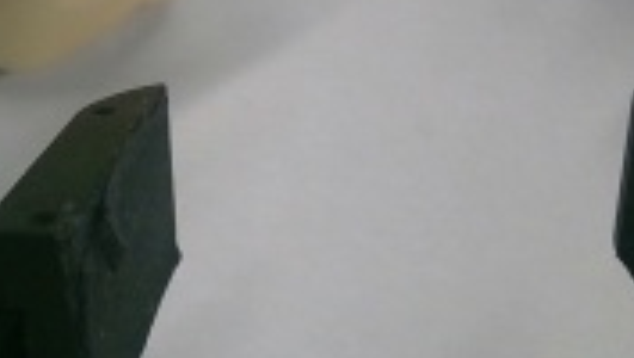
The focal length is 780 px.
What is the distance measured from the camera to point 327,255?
0.21 meters

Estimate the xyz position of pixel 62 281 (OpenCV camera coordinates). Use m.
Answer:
(-0.023, 0.009, 0.071)

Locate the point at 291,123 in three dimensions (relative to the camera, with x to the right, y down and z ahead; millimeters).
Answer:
(-7, -16, 224)

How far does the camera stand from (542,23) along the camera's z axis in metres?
0.31

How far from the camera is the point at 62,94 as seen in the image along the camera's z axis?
0.636 feet

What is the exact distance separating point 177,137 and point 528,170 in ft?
0.41

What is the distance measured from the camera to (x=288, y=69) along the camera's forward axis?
0.23 m

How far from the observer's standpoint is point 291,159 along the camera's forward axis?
218mm

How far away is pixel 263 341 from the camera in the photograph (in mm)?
188

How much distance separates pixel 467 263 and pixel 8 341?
0.17m

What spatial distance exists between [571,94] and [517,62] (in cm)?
2.6

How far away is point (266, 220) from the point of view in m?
0.20

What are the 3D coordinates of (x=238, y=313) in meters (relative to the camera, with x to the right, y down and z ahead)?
(-0.019, 0.032, 0.188)

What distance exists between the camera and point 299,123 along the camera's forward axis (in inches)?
8.88

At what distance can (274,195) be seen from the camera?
0.21 metres

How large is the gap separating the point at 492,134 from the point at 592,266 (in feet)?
0.18

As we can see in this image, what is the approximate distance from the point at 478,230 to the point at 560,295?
33mm
